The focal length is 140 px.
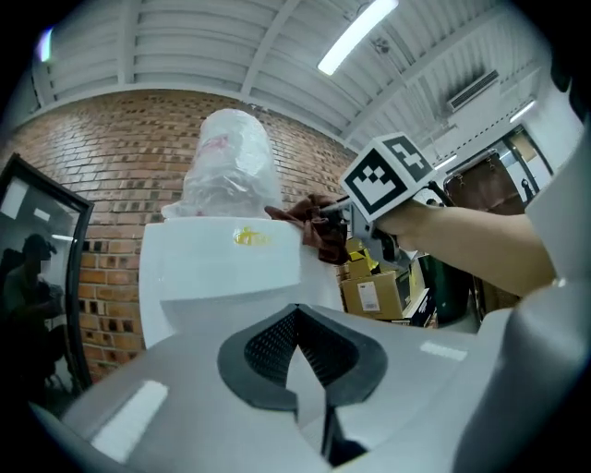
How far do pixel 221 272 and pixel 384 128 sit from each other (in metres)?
3.159

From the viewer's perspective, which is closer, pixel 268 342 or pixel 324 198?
pixel 268 342

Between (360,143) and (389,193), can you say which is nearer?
(389,193)

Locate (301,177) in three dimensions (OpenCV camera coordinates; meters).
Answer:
(0.053, -0.430, 0.982)

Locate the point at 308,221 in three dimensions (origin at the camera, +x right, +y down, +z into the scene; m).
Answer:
(0.026, -0.026, 0.248)

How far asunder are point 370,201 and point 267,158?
30.6 centimetres

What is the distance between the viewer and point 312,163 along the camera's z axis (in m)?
1.148

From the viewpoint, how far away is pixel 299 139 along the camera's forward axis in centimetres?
121.2

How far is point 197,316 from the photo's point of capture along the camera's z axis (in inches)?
5.55

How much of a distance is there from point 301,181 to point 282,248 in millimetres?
865

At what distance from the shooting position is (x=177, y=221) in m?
0.145

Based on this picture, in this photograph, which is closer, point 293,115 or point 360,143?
point 293,115

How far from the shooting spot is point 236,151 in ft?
0.891

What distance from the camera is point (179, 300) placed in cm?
11.8

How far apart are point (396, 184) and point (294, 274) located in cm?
16.9

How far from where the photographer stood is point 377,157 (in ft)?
0.353

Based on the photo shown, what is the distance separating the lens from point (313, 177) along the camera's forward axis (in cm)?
106.5
